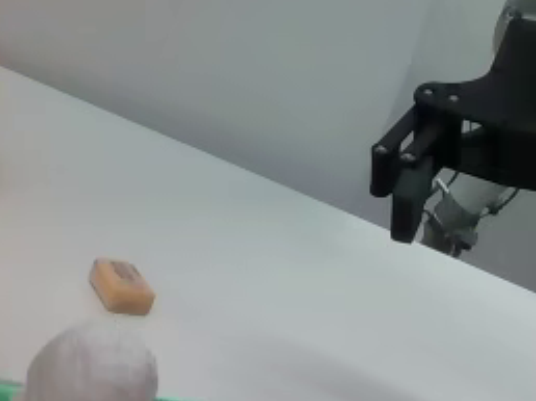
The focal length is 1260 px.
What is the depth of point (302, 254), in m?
0.774
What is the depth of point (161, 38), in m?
0.961
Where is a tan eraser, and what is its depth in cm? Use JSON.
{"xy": [123, 289], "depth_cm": 60.0}
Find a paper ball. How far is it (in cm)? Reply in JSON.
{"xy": [92, 385], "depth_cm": 44.3}
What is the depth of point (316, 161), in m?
0.959
